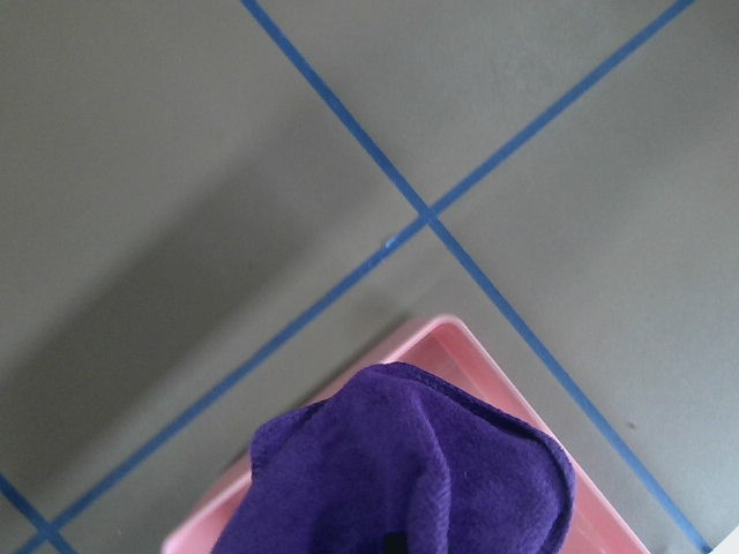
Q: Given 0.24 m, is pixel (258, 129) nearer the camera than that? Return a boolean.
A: false
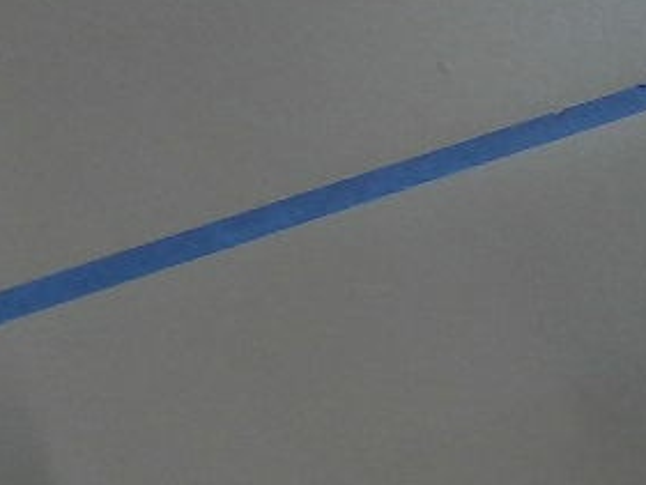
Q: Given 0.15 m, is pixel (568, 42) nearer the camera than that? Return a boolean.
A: false
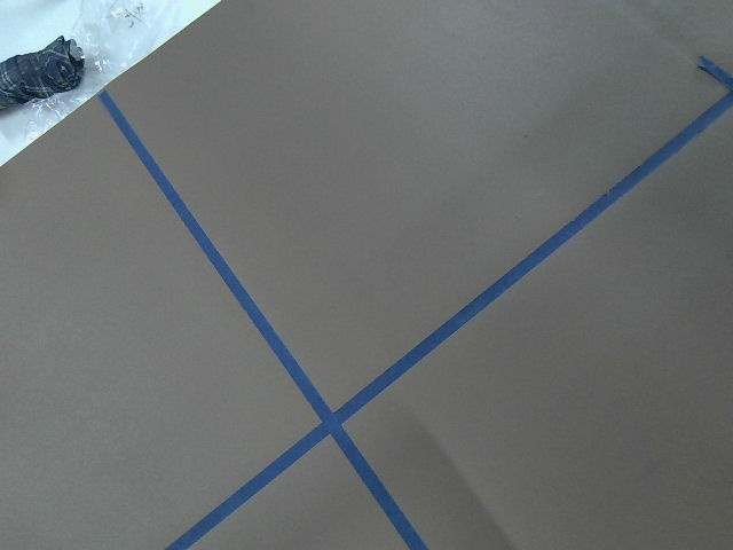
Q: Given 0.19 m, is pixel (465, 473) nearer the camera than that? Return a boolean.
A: false
